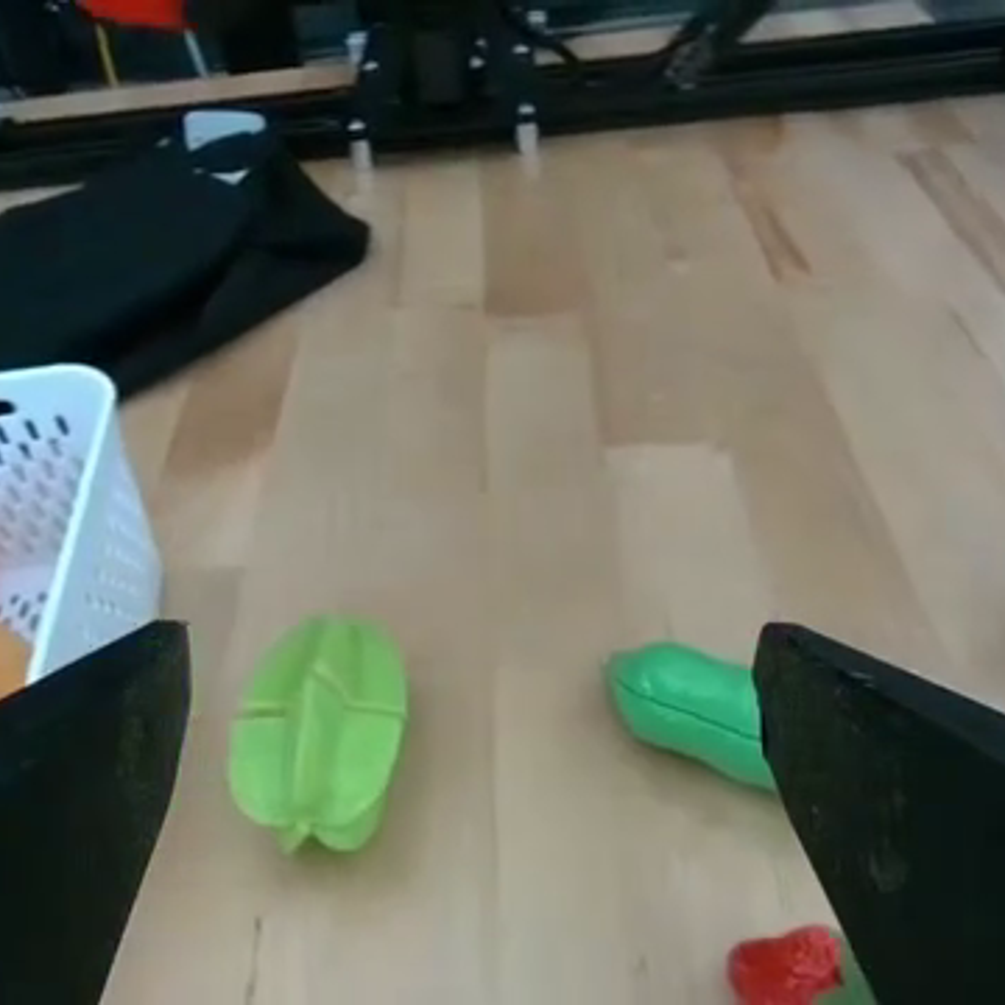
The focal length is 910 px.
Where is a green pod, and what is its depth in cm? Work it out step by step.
Position in the image: (682, 693)
Edge pixels: (679, 753), (719, 661)
Span in the image = √((719 - 679)² + (753 - 661)²) = 100 px
Actual span ≈ 2.9 cm
Distance from the camera = focal length · actual span / span in the image = 910 · 2.9 / 100 = 26.4 cm
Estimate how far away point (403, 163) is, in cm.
58.5
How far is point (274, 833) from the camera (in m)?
0.246
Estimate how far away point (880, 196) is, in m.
0.485
